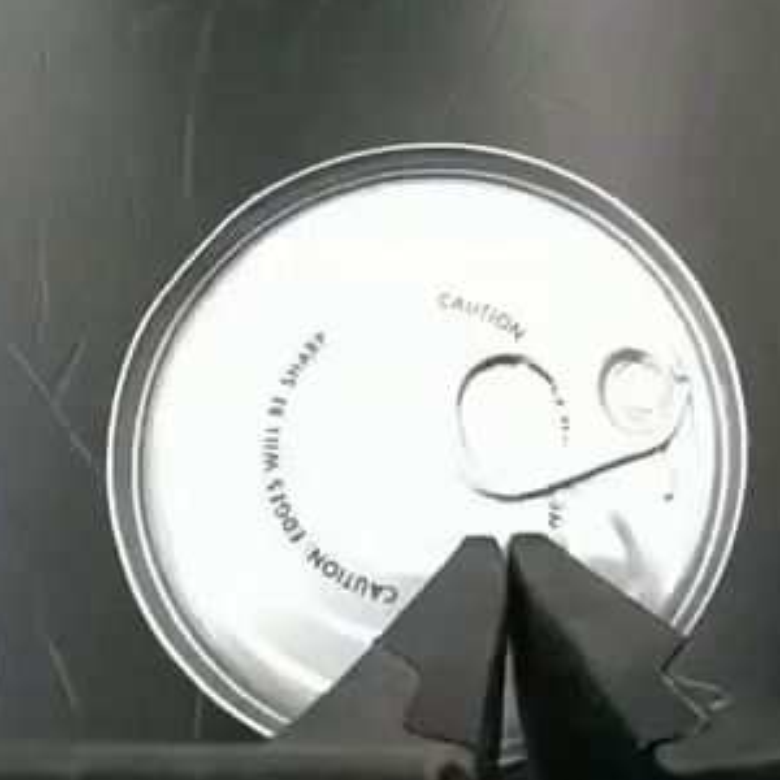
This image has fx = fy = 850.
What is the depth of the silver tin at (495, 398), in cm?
14.5
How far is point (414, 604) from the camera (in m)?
0.083
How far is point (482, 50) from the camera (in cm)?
16.1
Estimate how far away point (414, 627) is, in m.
0.077
